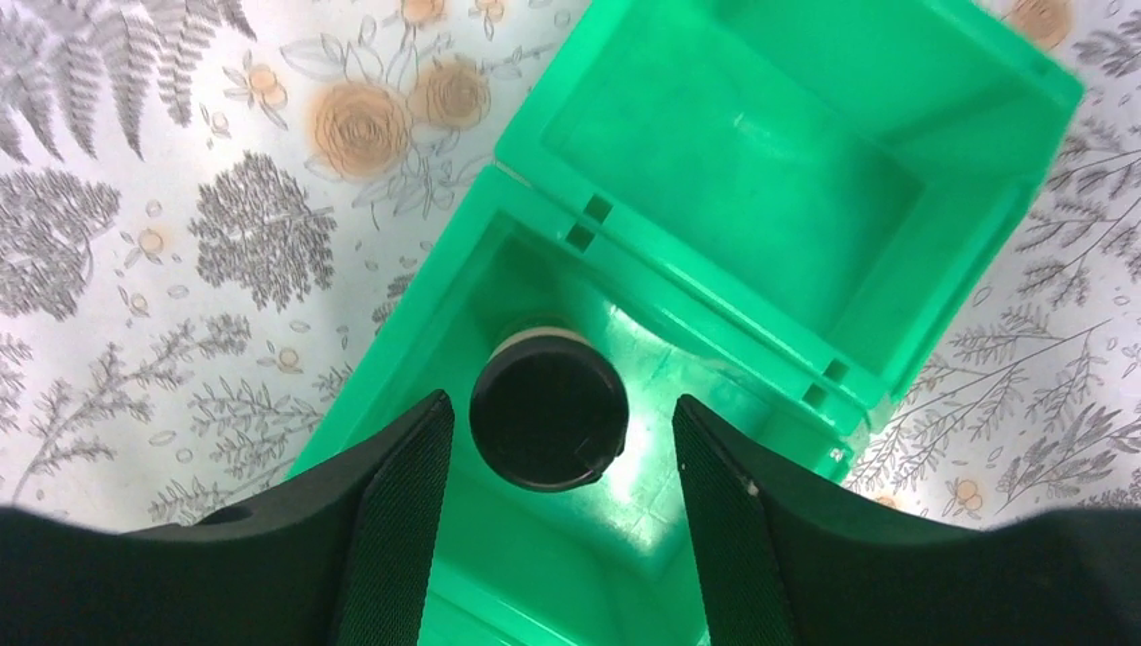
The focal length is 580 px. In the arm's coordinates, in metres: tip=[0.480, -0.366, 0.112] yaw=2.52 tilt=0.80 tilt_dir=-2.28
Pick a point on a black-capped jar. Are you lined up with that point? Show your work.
Black-capped jar: at (548, 396)
Where the gripper would land if it went straight down: (565, 401)
Offset right in the image ≈ -0.005 m
Offset up in the image ≈ 0.002 m
Image right, in the arm's axes = (cos(yaw), sin(yaw)) = (cos(2.52), sin(2.52)) = (-0.813, 0.582)
Image up, in the arm's axes = (-sin(yaw), cos(yaw)) = (-0.582, -0.813)
Move = offset right · image right + offset up · image up = -0.005 · (-0.813, 0.582) + 0.002 · (-0.582, -0.813) = (0.003, -0.005) m
Target = tip + move = (0.480, -0.366) + (0.003, -0.005) = (0.483, -0.371) m
Distance to move = √(0.003² + (-0.005)²) = 0.006 m
Lined up (within 0.02 m)? 0.006 < 0.02, so yes
